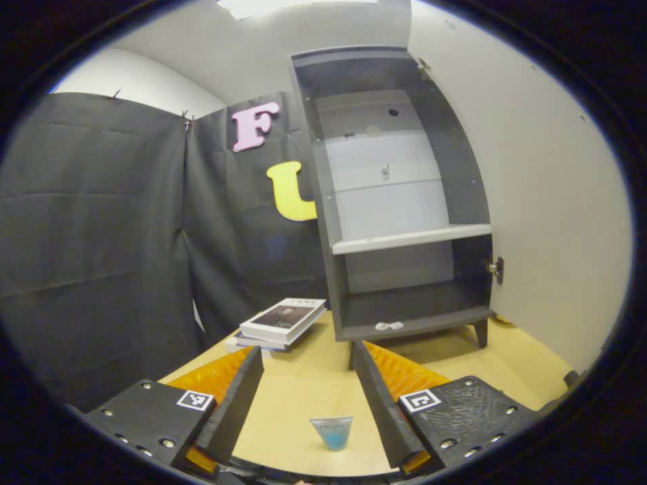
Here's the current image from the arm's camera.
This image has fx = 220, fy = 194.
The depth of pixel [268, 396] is 37.7 cm.
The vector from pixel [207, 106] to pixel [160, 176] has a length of 170.9 cm.
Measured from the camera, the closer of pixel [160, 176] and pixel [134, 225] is pixel [134, 225].
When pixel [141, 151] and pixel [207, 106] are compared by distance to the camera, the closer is pixel [141, 151].
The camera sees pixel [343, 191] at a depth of 70.1 cm.
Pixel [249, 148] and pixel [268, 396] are 119.3 cm apart.
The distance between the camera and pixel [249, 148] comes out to 100.3 cm.
